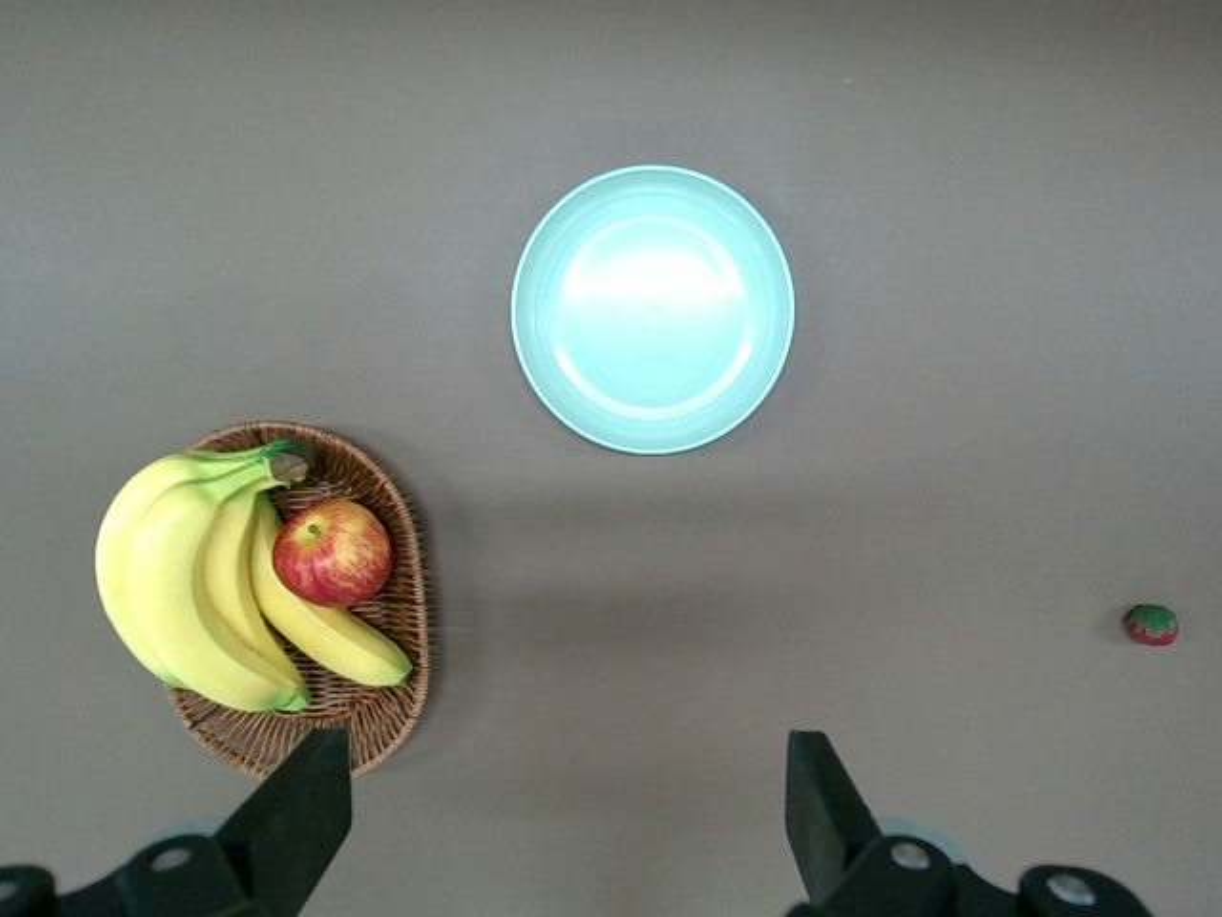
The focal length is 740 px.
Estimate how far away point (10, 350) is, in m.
0.551
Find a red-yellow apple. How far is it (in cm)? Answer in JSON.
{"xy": [333, 549], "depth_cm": 49.4}
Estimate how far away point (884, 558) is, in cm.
56.4
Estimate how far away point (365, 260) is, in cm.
53.7
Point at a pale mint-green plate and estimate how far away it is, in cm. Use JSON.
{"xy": [652, 285], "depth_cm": 52.9}
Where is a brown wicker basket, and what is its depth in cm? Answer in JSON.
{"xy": [379, 717], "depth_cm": 56.7}
